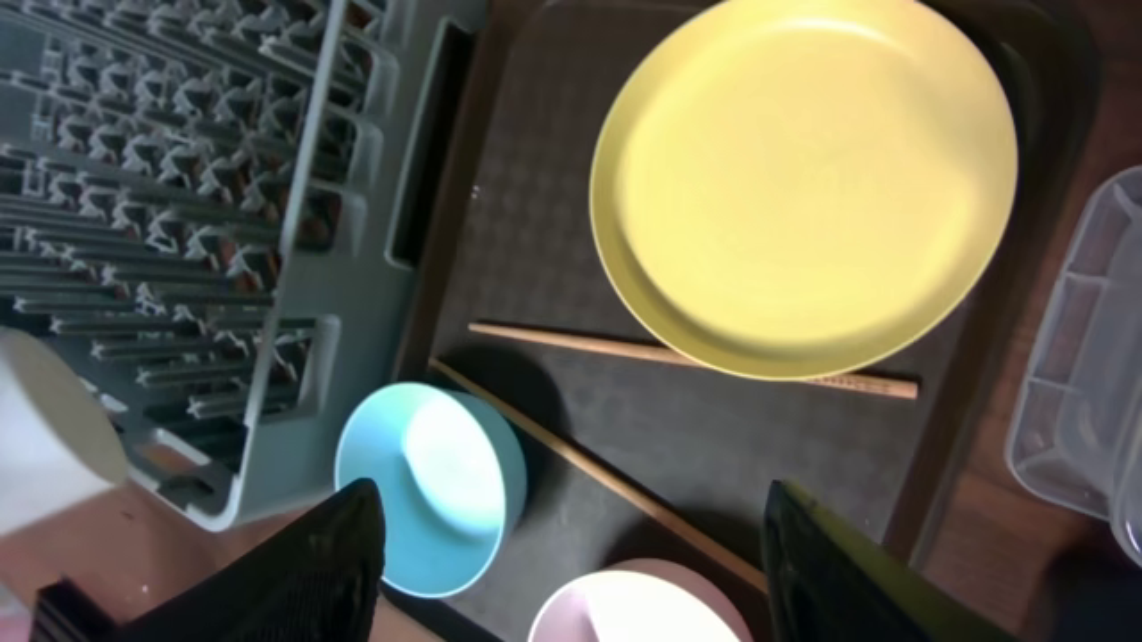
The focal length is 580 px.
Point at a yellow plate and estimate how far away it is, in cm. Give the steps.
Pixel: (803, 172)
Opposite edges: (591, 189), (1014, 189)
Size in the image = 1014 − 591 = 423 px
Real size ≈ 18.5 cm
Depth = focal length × real size ÷ size in the image = 580 × 18.5 ÷ 423 = 25.4 cm
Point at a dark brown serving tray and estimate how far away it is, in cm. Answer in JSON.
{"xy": [703, 434], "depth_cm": 30.2}
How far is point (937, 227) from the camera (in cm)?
25.5
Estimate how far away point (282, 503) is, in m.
0.340
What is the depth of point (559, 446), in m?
0.334
